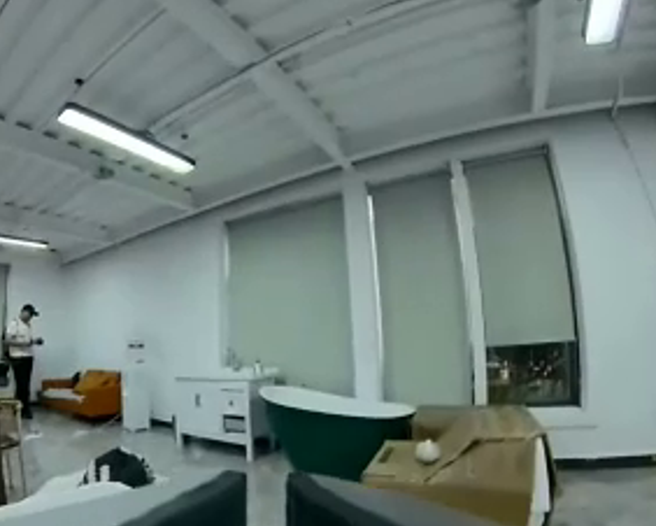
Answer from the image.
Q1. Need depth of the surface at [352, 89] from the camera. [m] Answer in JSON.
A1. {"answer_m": 2.624}

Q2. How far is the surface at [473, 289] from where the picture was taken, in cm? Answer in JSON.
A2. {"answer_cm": 288.5}

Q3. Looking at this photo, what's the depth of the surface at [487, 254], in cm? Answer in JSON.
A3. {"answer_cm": 295.5}

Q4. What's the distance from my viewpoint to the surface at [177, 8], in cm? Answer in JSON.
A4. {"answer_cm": 148.2}

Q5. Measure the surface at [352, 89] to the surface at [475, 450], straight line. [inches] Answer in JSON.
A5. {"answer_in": 98.4}

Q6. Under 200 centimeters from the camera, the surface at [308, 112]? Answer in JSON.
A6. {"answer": false}

